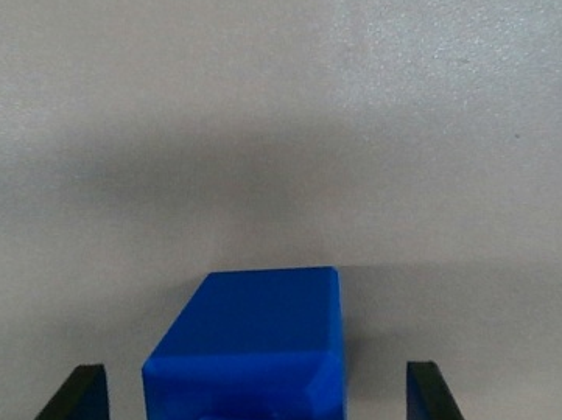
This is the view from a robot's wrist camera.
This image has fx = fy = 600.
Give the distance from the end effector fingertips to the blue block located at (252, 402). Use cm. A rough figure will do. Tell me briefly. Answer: Distance is 2 centimetres.
